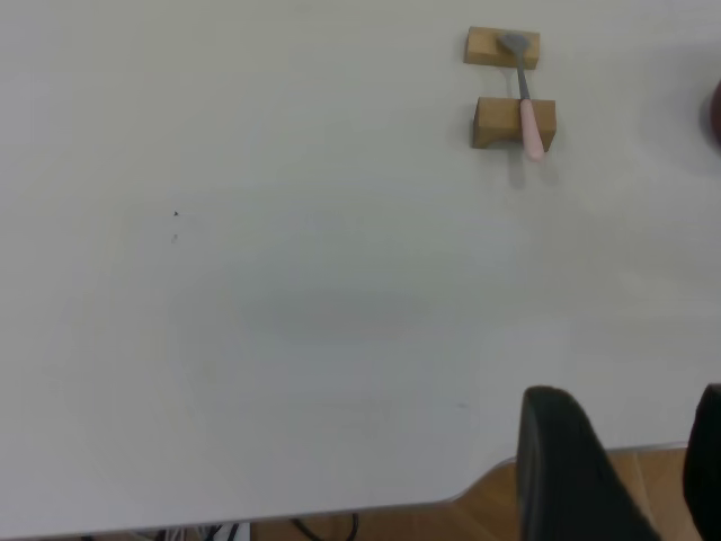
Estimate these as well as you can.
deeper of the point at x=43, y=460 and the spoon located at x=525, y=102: the spoon located at x=525, y=102
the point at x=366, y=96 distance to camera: 58.1 centimetres
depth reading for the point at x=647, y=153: 55.7 centimetres
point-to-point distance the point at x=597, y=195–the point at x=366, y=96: 20.4 centimetres
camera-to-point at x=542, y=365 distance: 48.4 centimetres
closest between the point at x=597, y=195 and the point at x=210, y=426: the point at x=210, y=426
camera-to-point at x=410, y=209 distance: 53.6 centimetres
